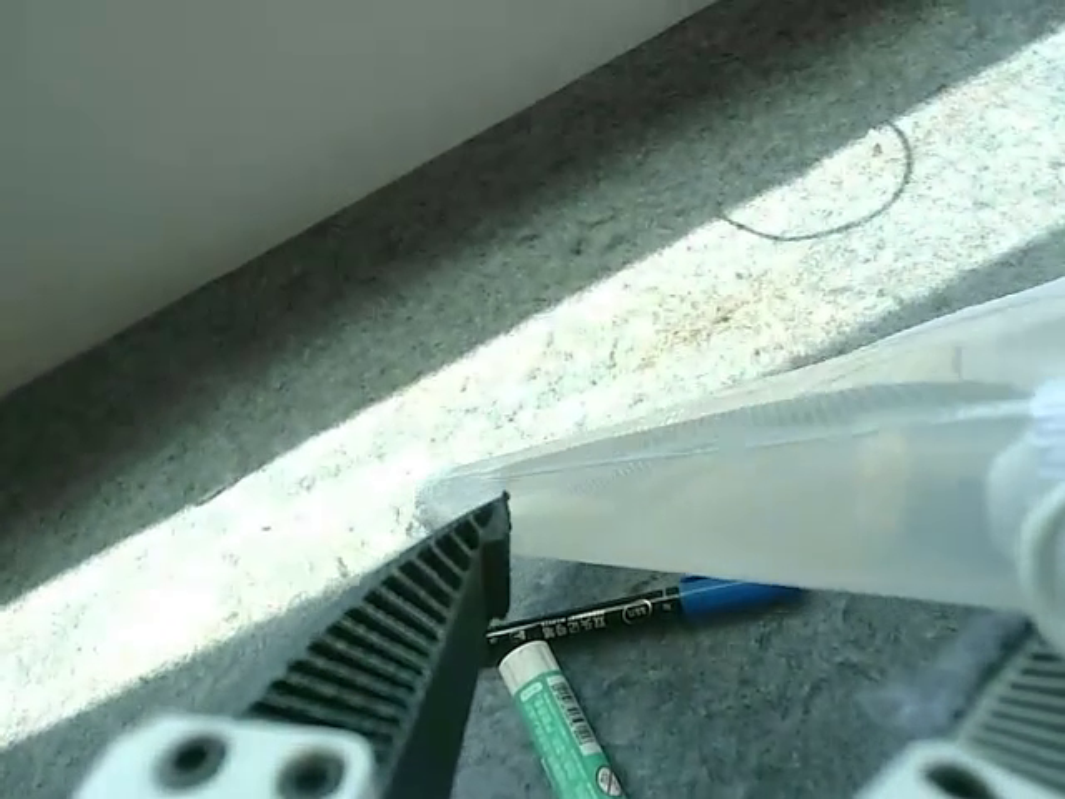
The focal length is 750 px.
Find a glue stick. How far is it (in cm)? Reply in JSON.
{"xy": [578, 769], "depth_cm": 24.9}
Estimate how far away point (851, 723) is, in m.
0.232
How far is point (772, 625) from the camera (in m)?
0.255
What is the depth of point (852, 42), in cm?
42.1
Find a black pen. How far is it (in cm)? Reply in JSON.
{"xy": [693, 598], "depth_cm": 26.8}
